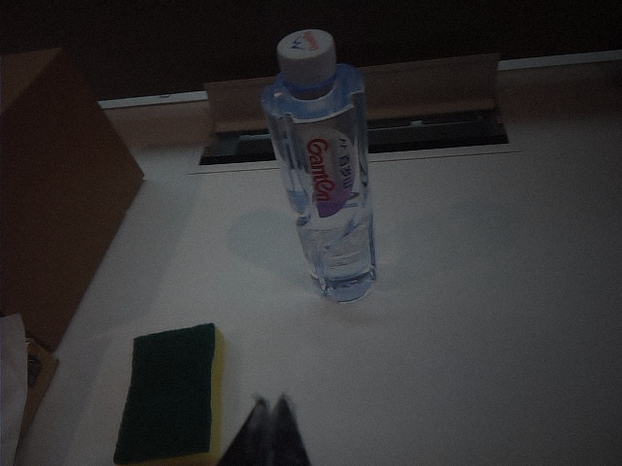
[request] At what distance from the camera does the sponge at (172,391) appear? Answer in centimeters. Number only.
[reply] 34.3
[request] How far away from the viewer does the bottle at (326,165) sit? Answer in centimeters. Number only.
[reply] 27.2
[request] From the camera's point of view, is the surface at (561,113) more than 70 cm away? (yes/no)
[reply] No.
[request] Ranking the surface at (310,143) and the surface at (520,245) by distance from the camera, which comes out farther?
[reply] surface at (520,245)
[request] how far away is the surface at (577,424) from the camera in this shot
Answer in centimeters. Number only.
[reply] 31.1
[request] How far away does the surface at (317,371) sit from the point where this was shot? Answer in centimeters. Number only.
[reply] 36.4
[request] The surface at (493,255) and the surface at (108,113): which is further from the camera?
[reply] surface at (108,113)
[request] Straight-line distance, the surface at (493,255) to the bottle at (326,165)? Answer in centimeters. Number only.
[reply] 21.9
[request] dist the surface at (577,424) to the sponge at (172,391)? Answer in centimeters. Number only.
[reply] 29.7
